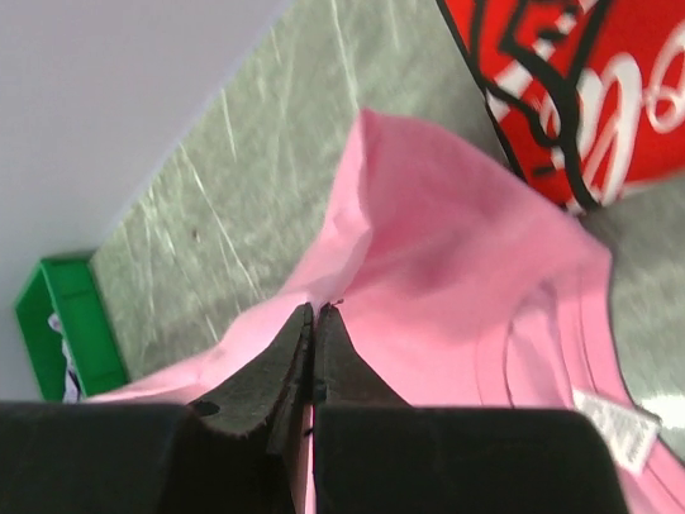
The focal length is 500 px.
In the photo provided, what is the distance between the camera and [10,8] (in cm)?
28.9

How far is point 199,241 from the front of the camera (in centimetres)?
50.8

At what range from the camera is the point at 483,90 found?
25.0 cm

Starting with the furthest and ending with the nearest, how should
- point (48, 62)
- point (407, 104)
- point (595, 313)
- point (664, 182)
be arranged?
point (48, 62), point (407, 104), point (595, 313), point (664, 182)

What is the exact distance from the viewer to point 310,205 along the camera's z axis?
0.388 metres

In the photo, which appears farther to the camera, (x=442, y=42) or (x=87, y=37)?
(x=87, y=37)

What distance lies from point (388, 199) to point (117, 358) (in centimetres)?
62.6

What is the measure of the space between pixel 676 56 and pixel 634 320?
0.403 feet

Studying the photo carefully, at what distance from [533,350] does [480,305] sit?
0.038 metres

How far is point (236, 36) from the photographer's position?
0.384m

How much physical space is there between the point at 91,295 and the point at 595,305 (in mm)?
683

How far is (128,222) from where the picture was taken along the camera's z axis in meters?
0.615

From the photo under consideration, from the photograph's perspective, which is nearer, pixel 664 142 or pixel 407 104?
pixel 664 142

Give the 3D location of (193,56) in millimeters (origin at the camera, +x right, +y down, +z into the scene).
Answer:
(-118, -158, 389)

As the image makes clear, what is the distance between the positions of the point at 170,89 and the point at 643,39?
351mm

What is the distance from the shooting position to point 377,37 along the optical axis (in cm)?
31.6

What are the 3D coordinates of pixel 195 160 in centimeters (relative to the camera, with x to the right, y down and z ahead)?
(-14.4, -9.5, 48.5)

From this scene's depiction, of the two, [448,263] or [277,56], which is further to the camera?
[277,56]

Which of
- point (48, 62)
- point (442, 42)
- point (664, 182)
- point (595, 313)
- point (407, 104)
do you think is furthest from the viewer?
point (48, 62)

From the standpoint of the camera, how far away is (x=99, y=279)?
0.719 meters

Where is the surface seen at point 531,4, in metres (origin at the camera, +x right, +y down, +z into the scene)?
(0.084, -0.113, 0.222)

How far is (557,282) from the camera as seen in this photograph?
0.263 metres

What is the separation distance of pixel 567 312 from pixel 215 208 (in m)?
0.330
